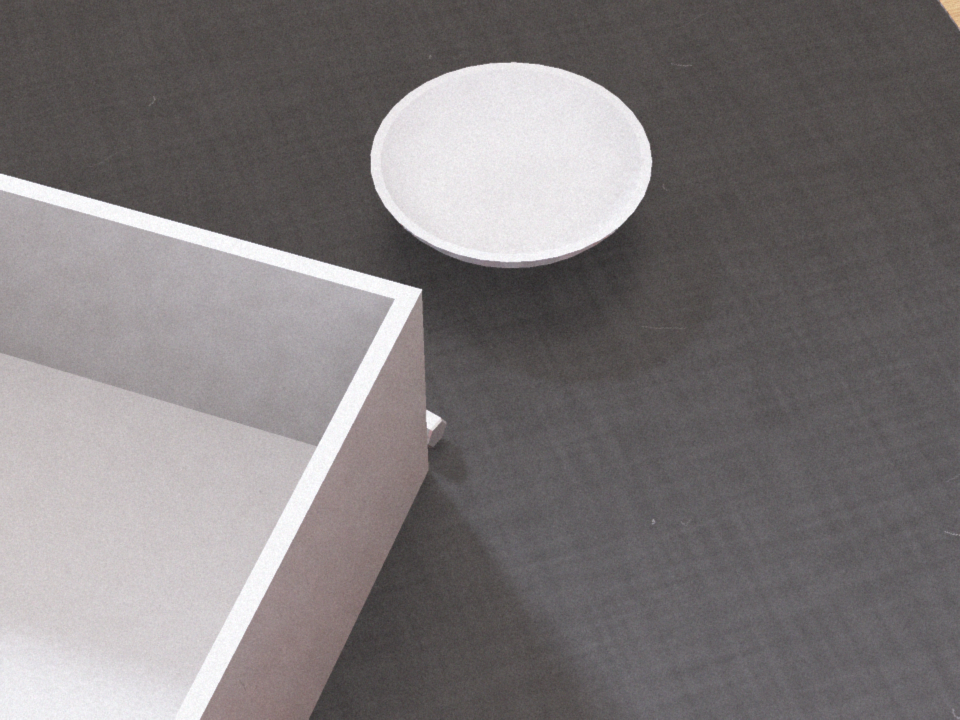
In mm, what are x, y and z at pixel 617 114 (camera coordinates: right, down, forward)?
(42, -75, 664)

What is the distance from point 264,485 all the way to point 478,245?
106 mm

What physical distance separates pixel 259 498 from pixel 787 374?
15.5 centimetres

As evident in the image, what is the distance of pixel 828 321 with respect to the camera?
0.634m

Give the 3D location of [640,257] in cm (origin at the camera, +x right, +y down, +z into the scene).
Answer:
(4.8, -3.1, 65.1)

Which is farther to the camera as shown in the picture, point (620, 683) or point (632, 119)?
point (632, 119)

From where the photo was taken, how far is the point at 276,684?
513mm

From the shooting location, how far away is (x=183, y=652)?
559 millimetres

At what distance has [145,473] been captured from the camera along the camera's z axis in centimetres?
59.6

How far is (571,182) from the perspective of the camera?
66.6 centimetres

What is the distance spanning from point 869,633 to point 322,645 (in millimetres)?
143

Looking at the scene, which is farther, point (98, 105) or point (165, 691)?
point (98, 105)

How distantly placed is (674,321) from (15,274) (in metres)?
0.189

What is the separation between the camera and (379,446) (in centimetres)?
54.4

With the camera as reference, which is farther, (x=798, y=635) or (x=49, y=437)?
(x=49, y=437)

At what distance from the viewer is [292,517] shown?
1.633 feet

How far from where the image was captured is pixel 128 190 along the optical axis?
2.198 feet
